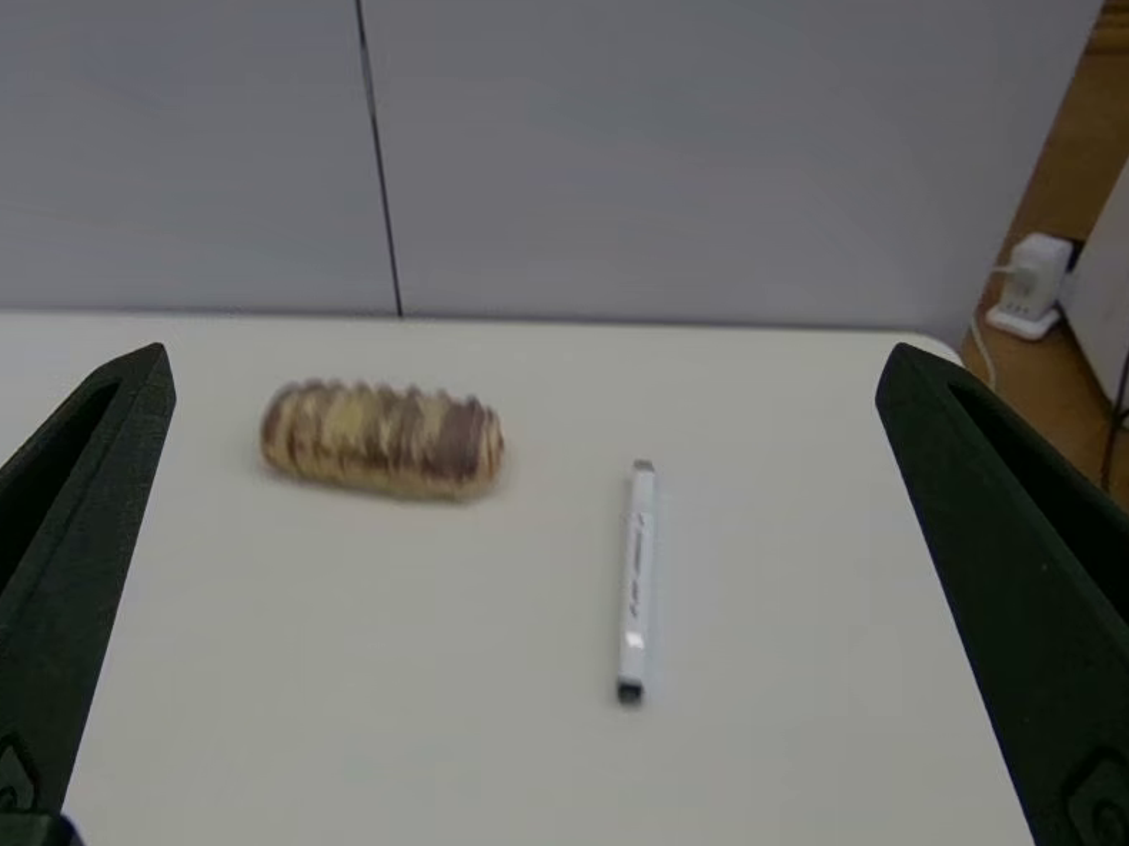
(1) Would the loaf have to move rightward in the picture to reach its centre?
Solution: yes
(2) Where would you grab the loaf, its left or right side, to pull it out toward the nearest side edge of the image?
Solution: left
